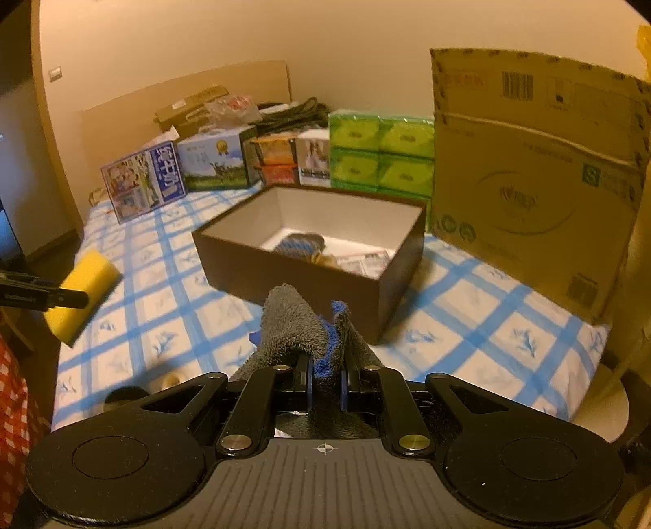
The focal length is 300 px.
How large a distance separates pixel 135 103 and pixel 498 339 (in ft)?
6.262

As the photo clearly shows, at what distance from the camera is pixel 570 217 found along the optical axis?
34.3cm

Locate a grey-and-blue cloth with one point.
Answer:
(303, 326)

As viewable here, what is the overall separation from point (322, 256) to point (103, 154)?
1.606 meters

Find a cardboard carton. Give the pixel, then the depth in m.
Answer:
(529,179), 0.381 m

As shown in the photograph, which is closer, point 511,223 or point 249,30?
point 511,223

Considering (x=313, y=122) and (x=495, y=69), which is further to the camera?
(x=313, y=122)

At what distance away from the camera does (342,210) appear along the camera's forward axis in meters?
0.601

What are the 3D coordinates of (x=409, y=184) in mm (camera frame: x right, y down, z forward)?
(184, -209, 621)

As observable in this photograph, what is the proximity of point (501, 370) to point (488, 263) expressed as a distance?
0.257 metres

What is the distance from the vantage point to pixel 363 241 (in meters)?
0.620

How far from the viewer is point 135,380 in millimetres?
384

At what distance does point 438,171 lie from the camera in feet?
1.803

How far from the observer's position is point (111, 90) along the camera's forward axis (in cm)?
115.8

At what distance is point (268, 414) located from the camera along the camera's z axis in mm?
71

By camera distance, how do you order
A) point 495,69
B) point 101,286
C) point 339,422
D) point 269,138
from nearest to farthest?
1. point 339,422
2. point 101,286
3. point 495,69
4. point 269,138

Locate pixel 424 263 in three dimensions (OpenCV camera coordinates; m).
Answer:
(0.187, -0.034, 0.553)

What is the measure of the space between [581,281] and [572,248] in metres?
0.058

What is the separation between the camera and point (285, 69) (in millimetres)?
1653
